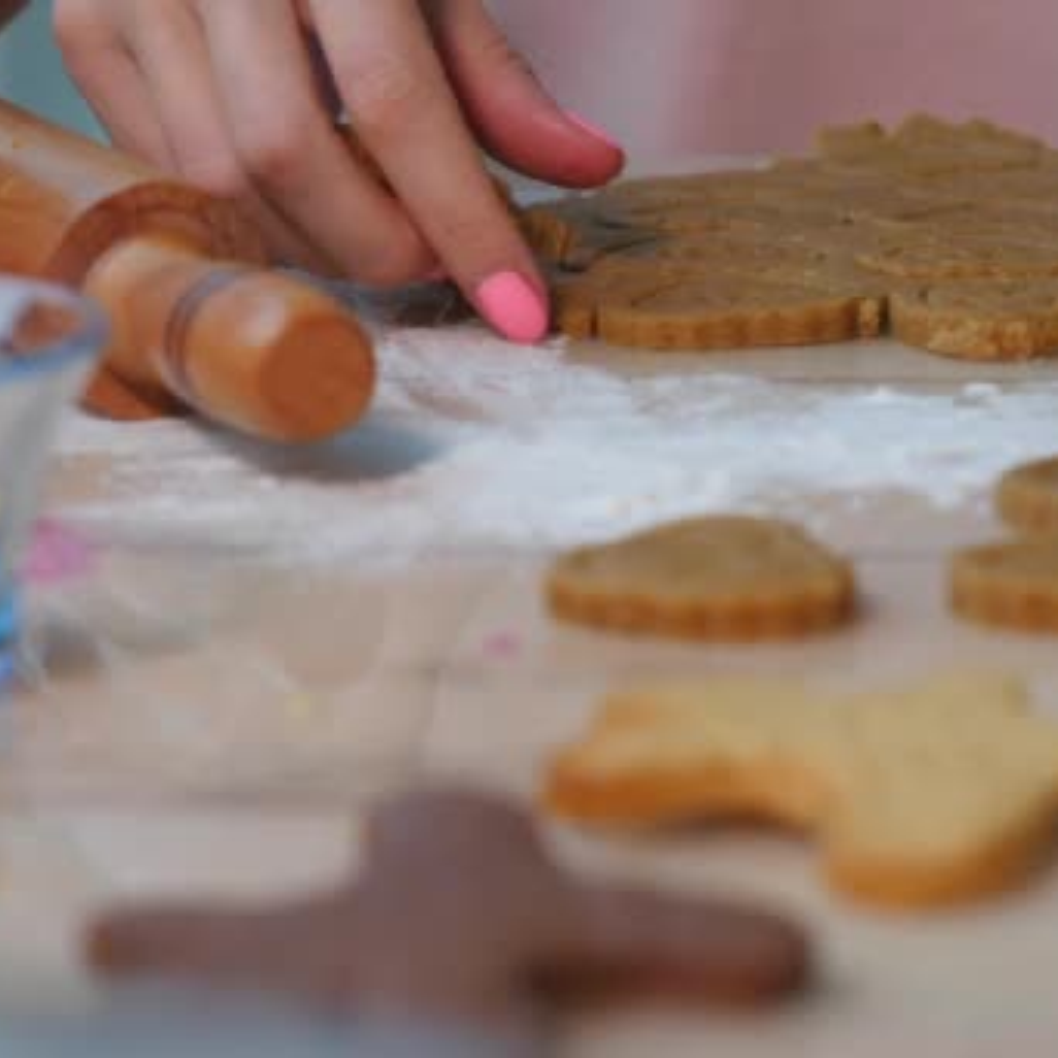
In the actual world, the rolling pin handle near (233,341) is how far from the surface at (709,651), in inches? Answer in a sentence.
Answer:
The actual distance between the rolling pin handle near (233,341) and the surface at (709,651) is close to 5.2 in.
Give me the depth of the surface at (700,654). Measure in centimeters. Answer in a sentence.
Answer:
Along the camera's viewing axis, the surface at (700,654) is 58.6 cm out.
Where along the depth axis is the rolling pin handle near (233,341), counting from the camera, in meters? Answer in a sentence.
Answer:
The range from the camera to the rolling pin handle near (233,341) is 0.670 m.
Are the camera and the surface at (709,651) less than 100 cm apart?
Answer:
yes
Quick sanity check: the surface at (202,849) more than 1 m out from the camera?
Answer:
no
